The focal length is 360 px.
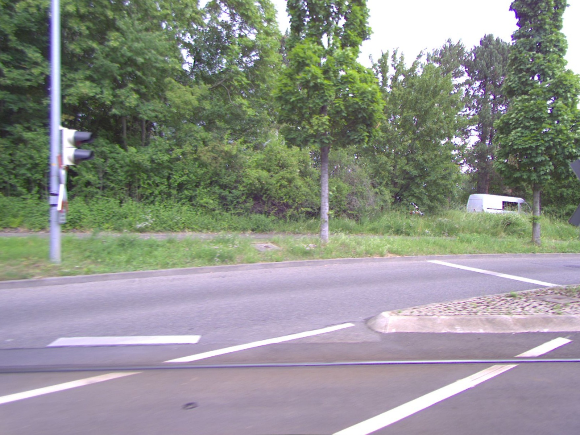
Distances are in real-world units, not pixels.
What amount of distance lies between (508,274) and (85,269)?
9.67 m

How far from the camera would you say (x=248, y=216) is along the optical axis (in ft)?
50.0

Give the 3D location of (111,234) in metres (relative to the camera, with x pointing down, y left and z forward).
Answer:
(0.43, 4.64, 9.36)

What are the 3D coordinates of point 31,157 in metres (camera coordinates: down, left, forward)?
(-2.00, 8.97, 12.62)

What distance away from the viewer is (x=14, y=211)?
11972mm

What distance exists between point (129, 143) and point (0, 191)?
4.21m

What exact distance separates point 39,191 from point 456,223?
1944cm

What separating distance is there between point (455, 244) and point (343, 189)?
6304 millimetres

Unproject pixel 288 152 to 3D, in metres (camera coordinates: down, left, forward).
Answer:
(-2.99, 0.09, 17.21)

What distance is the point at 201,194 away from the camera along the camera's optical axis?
14.5 meters

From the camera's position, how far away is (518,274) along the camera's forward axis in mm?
8873

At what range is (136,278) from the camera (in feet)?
22.9

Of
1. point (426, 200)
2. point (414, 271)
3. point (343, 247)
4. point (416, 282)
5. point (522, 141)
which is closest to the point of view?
point (416, 282)

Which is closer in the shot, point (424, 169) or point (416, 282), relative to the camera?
point (416, 282)

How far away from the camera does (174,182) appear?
1451 cm

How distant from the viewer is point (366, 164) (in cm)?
1992

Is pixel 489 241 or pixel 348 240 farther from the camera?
pixel 489 241

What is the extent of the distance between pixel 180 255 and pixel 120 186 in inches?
256

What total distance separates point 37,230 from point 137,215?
386 cm

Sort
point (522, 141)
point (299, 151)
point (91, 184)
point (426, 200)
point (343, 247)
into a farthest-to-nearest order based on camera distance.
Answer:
point (426, 200) → point (299, 151) → point (522, 141) → point (91, 184) → point (343, 247)

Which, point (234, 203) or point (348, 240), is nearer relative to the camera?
point (348, 240)

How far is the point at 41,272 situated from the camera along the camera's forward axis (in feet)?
22.5

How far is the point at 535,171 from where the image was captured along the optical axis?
558 inches
